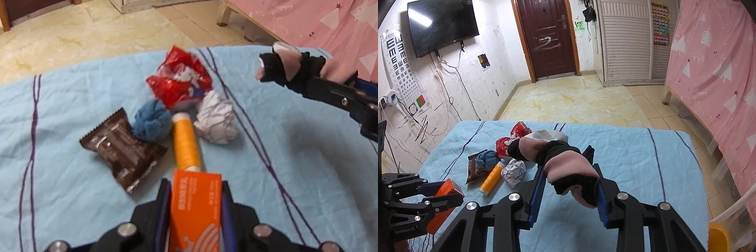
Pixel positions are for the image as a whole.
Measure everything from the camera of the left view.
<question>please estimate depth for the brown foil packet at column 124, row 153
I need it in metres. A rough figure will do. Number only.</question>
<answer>0.17</answer>
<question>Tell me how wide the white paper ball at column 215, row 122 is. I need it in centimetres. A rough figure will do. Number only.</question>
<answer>3</answer>
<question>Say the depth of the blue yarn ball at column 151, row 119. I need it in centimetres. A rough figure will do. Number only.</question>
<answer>17</answer>
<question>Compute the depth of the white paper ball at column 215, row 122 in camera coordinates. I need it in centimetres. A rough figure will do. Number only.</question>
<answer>18</answer>
